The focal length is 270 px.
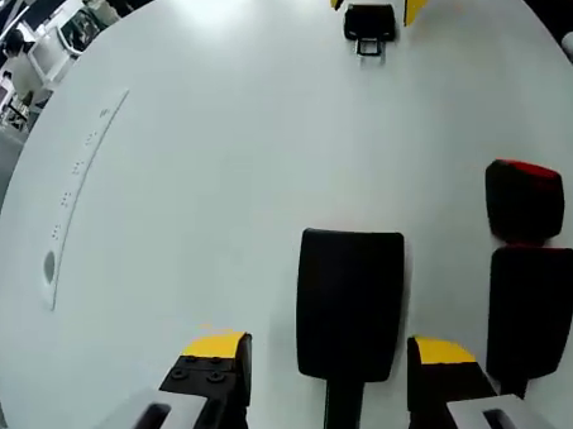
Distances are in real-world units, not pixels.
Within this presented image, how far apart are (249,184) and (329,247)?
83mm

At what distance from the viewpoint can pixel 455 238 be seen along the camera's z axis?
5.16 inches

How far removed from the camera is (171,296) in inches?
6.69

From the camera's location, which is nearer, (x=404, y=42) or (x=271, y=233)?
(x=271, y=233)

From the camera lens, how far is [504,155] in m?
0.14

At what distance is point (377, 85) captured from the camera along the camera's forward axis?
180mm

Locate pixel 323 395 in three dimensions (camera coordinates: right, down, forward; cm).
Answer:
(1.7, 10.1, 12.4)

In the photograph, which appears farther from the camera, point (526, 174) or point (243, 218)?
point (243, 218)

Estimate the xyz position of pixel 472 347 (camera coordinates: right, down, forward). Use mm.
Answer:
(100, 76, 109)

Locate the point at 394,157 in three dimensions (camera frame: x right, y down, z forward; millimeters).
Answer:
(68, -36, 158)

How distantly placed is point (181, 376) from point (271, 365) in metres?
0.08

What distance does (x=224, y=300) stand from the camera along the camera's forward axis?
0.520ft

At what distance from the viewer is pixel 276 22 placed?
0.25 m

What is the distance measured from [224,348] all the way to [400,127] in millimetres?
166

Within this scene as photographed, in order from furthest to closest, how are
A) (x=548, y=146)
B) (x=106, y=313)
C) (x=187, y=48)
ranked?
(x=187, y=48) → (x=106, y=313) → (x=548, y=146)

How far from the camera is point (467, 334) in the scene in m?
0.11

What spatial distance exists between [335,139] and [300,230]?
0.07 metres

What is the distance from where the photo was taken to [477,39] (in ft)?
0.57

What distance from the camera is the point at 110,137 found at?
26.1 cm

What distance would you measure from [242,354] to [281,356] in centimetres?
5.6

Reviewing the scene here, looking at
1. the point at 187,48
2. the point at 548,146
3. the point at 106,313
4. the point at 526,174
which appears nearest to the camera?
the point at 526,174

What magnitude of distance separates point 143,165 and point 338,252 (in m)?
0.20
